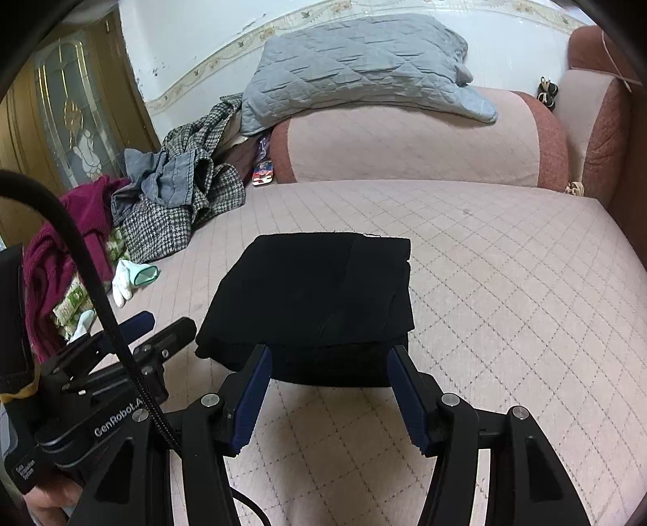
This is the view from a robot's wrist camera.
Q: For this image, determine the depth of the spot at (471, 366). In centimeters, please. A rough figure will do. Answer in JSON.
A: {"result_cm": 17}
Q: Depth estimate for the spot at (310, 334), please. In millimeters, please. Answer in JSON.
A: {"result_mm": 184}
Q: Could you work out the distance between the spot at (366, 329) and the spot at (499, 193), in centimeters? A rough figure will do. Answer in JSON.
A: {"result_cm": 41}
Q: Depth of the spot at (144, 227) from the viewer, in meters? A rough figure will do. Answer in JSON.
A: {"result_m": 0.48}
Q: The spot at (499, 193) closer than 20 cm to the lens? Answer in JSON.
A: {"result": false}
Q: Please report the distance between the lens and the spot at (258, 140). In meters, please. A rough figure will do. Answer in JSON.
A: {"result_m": 0.68}
